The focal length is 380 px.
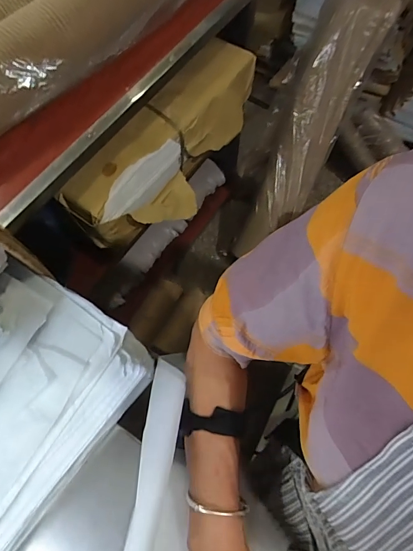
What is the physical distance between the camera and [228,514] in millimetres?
348

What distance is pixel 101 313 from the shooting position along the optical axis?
0.414 meters

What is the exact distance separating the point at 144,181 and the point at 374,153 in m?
0.943

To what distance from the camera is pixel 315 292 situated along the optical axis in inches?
10.70

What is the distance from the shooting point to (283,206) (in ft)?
3.893

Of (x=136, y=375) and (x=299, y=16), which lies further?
(x=299, y=16)

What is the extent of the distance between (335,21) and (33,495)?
1.267 meters

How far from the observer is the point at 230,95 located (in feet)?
2.740

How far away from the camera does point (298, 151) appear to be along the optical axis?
113.2 centimetres

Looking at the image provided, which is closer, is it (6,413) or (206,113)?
(6,413)

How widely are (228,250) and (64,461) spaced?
3.372ft

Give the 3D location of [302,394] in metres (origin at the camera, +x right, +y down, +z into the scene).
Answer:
(0.105, 0.130, 0.419)

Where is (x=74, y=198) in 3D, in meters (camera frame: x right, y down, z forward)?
(-0.239, -0.141, 0.673)

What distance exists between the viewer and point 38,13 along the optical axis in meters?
0.536

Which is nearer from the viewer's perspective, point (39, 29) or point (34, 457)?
point (34, 457)

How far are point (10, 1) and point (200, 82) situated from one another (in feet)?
1.242

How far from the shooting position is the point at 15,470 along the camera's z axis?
1.204ft

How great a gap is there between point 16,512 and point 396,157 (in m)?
0.447

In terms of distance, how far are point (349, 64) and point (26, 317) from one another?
106.6cm

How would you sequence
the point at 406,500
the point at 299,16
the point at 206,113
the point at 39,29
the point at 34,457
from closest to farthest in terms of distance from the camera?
the point at 406,500 < the point at 34,457 < the point at 39,29 < the point at 206,113 < the point at 299,16

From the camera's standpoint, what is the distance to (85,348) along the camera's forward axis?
15.89 inches

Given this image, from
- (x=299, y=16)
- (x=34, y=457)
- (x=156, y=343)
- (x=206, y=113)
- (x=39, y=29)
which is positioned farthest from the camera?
(x=299, y=16)

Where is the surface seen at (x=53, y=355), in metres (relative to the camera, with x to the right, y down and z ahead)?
(-0.162, 0.084, 0.393)
